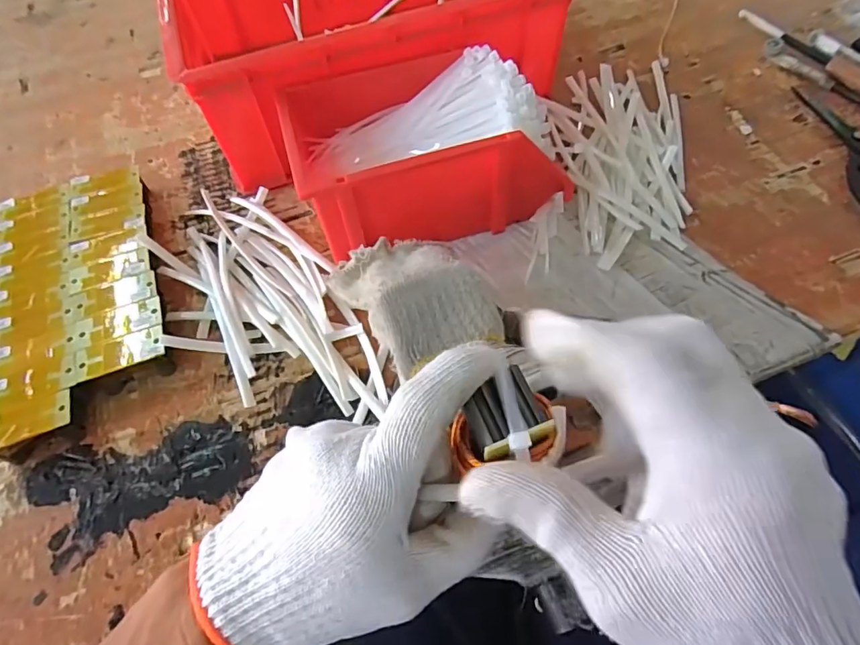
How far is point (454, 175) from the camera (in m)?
0.424
